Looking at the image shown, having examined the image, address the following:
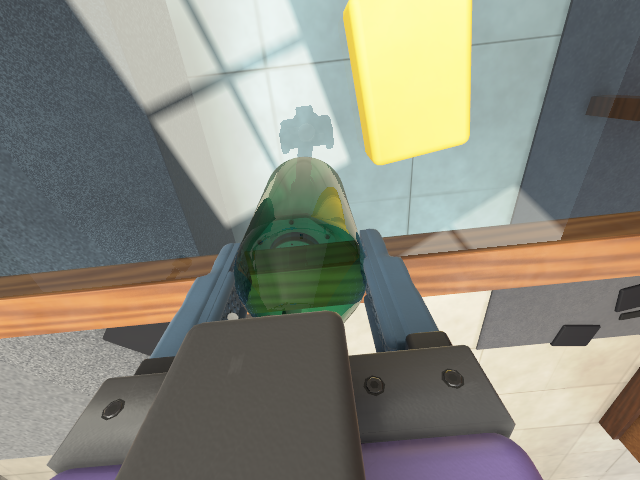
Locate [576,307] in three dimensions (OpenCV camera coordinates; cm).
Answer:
(136.8, 36.0, 147.4)

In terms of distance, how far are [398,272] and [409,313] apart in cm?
2.3

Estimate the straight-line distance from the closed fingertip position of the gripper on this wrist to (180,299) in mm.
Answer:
301

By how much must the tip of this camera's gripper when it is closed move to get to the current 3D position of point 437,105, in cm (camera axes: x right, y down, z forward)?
(10.8, -12.3, 7.5)

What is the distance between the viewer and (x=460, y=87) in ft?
0.744

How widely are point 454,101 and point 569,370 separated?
7.672 feet

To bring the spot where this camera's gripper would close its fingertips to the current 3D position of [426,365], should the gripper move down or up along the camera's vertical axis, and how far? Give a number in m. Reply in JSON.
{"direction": "down", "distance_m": 0.020}

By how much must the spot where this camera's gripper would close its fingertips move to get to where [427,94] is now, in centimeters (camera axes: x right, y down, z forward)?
(9.8, -13.0, 7.1)

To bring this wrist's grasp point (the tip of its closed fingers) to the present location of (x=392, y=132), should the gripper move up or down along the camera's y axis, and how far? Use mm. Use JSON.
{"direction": "up", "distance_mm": 104}

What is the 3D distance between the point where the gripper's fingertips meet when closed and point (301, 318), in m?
0.104

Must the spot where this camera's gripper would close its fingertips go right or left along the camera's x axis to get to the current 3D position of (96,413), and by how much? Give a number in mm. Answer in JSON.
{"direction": "left", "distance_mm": 42}

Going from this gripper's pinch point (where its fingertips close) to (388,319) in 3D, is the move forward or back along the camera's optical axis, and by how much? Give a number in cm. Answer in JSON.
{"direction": "back", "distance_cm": 6.5}

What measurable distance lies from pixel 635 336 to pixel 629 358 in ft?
0.709

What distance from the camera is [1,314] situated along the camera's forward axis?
0.386m

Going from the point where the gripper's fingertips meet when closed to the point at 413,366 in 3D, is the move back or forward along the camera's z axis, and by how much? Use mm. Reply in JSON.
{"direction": "back", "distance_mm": 92}

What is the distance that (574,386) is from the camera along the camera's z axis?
1.859 metres

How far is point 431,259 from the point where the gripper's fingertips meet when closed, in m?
0.261

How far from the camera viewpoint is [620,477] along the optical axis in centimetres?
263.8

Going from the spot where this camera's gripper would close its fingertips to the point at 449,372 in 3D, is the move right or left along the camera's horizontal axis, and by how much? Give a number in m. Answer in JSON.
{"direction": "right", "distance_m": 0.039}

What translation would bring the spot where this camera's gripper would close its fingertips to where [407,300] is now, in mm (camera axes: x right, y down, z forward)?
(41, 12, -59)
